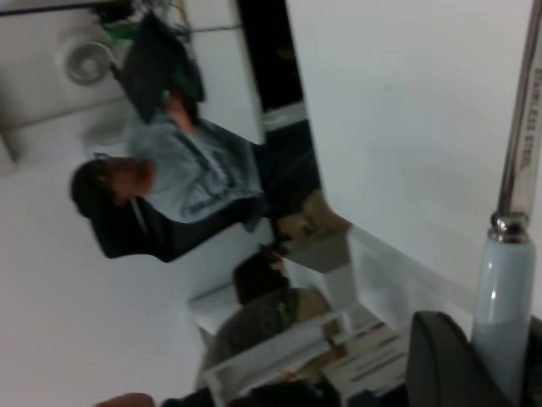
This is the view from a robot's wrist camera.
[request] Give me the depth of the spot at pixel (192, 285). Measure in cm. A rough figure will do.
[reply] 362 cm
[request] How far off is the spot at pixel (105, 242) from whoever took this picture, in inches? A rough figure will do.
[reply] 93 in
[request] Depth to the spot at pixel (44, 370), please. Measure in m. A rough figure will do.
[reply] 3.44 m
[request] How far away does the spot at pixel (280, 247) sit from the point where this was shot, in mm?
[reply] 2952 mm
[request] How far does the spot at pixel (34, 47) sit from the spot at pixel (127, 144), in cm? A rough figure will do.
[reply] 137 cm
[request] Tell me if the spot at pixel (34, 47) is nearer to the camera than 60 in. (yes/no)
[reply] No
